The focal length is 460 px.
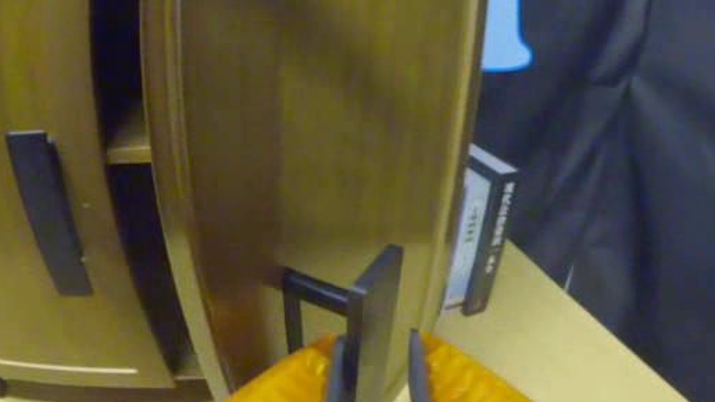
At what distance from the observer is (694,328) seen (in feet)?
1.984

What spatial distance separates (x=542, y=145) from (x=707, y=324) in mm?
502

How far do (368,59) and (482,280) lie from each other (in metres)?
0.400

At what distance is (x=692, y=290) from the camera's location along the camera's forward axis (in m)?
0.612

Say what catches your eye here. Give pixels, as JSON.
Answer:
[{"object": "dark flat box", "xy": [488, 226]}]

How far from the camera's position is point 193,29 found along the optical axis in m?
0.095

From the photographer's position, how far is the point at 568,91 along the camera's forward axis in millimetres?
711

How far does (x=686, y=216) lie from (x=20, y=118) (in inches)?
34.33

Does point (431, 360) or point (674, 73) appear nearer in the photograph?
point (431, 360)

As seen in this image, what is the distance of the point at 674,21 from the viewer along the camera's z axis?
1.829 feet

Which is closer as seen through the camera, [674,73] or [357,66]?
[357,66]

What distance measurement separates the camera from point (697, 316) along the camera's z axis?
0.602 meters

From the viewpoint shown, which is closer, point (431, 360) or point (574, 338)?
point (431, 360)

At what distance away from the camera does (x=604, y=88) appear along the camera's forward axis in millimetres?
695

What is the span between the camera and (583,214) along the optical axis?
32.10 inches

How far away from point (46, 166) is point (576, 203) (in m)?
0.853

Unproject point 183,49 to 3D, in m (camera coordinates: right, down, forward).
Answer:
(-0.042, -0.040, 0.095)

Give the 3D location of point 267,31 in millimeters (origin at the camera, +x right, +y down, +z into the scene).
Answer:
(-26, -54, 117)
